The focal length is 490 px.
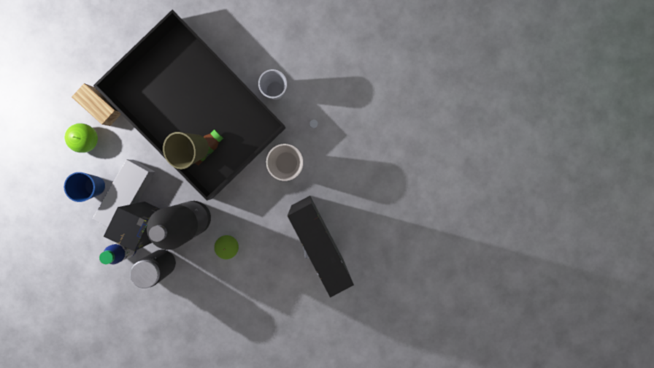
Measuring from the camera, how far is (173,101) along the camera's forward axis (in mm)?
1242

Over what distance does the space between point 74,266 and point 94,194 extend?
21.6 cm

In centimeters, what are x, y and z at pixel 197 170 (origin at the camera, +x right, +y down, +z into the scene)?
(-32.9, -3.4, 125.0)

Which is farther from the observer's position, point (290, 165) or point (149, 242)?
point (290, 165)

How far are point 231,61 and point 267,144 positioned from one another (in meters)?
0.232

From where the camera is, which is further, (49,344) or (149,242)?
(49,344)

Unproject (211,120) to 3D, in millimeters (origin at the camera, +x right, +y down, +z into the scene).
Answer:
(-293, -162, 1248)

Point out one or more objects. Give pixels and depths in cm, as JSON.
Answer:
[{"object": "bottle", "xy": [115, 254], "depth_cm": 113.5}, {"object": "block", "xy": [95, 104], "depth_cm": 118.8}, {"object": "box", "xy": [131, 225], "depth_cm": 107.0}]

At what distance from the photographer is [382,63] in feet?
4.149

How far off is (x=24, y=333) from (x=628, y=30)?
174.0 centimetres

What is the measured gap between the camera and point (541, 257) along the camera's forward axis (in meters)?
1.298

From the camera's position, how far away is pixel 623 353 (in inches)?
51.78

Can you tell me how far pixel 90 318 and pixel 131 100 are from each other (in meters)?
0.563

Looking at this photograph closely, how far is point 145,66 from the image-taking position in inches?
48.69

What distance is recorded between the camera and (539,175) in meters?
1.291

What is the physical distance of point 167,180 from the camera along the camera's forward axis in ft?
4.103

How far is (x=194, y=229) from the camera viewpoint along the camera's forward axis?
3.525 ft
